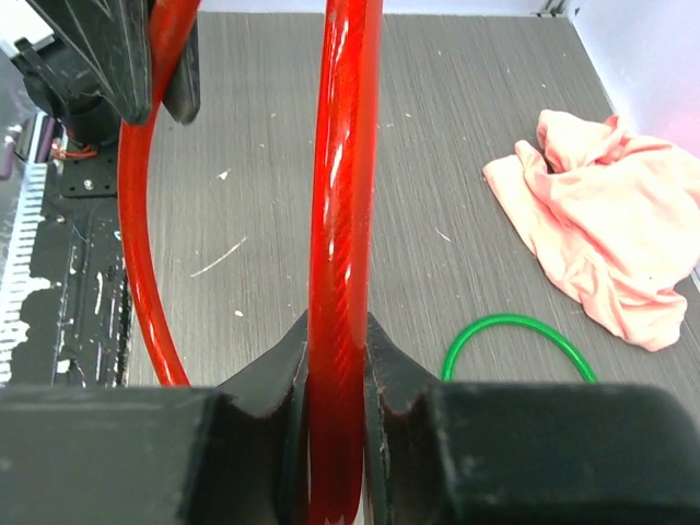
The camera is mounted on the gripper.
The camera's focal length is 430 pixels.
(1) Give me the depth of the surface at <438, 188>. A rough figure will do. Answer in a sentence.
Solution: The scene depth at the surface at <438, 188> is 23 inches.
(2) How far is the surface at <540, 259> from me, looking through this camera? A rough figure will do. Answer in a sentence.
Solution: The surface at <540, 259> sits 21 inches from the camera.
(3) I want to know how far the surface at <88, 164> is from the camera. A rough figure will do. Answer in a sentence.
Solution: The depth of the surface at <88, 164> is 21 inches.
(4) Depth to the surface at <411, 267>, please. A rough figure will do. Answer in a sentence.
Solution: The surface at <411, 267> has a depth from the camera of 21 inches.
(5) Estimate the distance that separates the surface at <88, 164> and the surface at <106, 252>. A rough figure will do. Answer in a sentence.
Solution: Taking depth into account, the surface at <88, 164> and the surface at <106, 252> are 5 inches apart.
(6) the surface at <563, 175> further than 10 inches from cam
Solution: yep
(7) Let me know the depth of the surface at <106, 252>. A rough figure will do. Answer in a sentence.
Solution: The distance from the camera to the surface at <106, 252> is 20 inches.
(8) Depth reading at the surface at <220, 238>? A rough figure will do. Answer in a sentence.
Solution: From the viewpoint of this photo, the surface at <220, 238> is 20 inches away.
